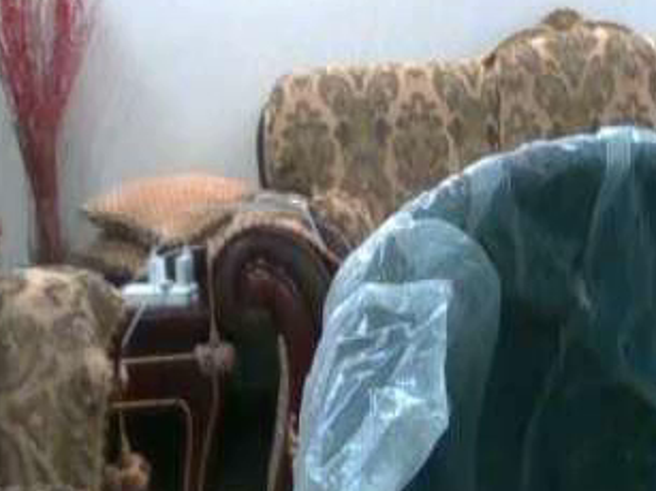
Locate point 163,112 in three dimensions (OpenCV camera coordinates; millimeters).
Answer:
(-603, -363, 2513)

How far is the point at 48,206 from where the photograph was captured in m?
2.338

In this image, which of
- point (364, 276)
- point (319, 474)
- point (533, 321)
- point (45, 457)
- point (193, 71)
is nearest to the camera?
point (319, 474)

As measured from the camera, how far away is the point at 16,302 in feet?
3.821

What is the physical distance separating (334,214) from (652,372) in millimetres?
1594

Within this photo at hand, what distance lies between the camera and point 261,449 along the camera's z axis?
181.9cm

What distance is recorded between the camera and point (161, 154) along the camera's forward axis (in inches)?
99.41

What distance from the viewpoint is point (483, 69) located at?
2313mm

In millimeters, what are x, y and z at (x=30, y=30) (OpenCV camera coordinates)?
(-1019, -551, 2335)

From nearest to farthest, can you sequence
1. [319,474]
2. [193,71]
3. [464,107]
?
1. [319,474]
2. [464,107]
3. [193,71]

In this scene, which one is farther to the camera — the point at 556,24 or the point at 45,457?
the point at 556,24

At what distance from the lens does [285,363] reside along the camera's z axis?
1694mm

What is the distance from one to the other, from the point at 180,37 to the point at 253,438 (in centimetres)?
120.6

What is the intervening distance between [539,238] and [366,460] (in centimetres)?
10.1

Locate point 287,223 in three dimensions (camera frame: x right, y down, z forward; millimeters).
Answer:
(-103, -40, 1699)

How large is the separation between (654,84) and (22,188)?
2.177 meters

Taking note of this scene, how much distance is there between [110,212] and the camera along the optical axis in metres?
2.063

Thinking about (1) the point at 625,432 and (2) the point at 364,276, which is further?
(1) the point at 625,432

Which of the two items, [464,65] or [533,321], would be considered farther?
[464,65]

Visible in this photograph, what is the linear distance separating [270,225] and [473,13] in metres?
1.213

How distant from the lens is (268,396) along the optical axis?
1763 mm

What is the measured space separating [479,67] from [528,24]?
348 millimetres

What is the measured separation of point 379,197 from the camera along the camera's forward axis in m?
2.206
